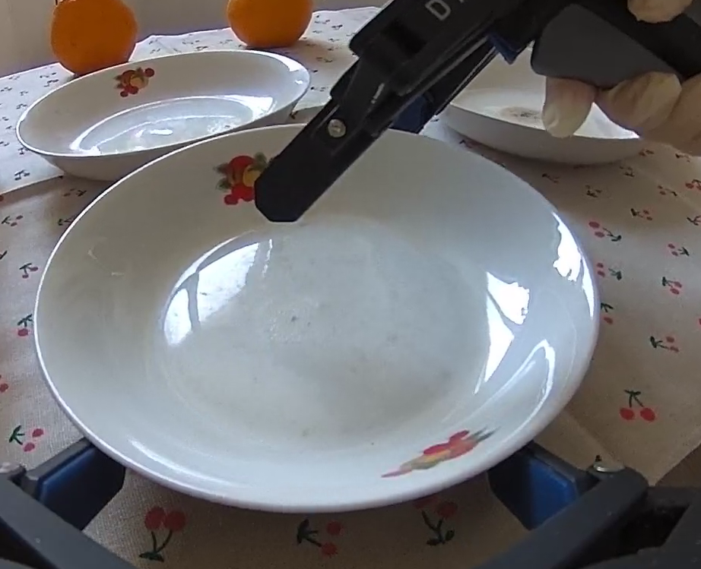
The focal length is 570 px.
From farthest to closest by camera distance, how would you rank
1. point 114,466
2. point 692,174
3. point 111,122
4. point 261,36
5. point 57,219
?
point 261,36, point 111,122, point 692,174, point 57,219, point 114,466

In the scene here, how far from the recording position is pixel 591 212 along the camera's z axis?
0.904 ft

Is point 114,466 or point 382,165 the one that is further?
point 382,165

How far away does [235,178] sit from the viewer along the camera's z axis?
22.1cm

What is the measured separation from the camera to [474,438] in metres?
0.131

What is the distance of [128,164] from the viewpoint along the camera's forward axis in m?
0.255

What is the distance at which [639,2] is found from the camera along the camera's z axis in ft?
0.513

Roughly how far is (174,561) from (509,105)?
1.206 ft

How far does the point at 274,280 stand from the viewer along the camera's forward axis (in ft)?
0.659

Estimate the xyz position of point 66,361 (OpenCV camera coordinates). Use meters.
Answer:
(-0.076, 0.021, 0.139)

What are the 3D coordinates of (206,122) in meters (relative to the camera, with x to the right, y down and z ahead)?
(-0.092, -0.105, 0.348)

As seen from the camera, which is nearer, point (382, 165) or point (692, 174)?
point (382, 165)

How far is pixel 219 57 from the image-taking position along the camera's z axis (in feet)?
1.257

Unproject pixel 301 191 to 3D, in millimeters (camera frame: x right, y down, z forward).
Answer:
(-14, -28, 165)

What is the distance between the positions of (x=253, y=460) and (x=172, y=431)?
0.023 m

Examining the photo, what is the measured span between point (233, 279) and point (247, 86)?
218 mm

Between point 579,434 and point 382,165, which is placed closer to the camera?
point 579,434

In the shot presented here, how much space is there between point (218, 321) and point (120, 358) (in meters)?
0.037

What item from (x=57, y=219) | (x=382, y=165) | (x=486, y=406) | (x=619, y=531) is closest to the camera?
(x=619, y=531)

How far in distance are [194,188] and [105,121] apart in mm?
193

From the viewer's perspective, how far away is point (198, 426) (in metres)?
0.150

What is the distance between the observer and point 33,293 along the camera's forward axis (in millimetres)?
219

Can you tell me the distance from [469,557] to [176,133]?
0.298 m
